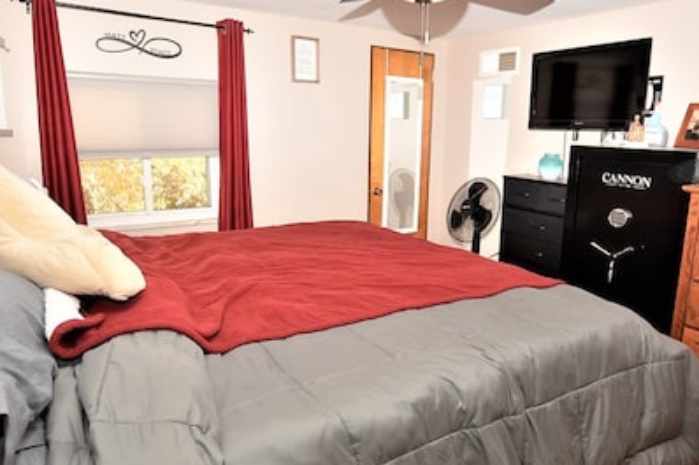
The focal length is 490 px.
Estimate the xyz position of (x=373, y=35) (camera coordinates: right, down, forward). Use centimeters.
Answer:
(23, -175, 433)

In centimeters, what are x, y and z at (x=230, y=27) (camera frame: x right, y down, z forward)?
(-85, -151, 365)

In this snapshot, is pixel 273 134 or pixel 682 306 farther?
pixel 273 134

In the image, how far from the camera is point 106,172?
11.9 feet

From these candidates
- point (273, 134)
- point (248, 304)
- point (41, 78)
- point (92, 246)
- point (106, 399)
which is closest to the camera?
point (106, 399)

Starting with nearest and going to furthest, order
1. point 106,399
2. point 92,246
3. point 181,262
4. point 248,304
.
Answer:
point 106,399 < point 92,246 < point 248,304 < point 181,262

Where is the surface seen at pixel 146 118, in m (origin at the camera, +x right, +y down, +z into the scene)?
(-1.44, -0.82, 3.63)

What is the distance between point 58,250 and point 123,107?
2.43 m

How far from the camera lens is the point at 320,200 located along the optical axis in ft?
14.5

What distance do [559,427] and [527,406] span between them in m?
0.14

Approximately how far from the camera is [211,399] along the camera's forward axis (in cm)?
114

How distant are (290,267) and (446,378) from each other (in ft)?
3.68

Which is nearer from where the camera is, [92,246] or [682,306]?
[92,246]

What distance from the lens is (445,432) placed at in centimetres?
124

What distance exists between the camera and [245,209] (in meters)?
3.85

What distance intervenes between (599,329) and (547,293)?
1.04 feet

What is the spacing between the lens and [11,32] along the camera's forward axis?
3148 millimetres

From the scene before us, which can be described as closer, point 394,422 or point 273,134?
point 394,422

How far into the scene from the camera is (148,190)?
12.4 ft

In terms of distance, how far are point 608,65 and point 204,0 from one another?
290 cm

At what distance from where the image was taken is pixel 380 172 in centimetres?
468

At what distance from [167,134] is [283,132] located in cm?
89

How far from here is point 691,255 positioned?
7.61 feet
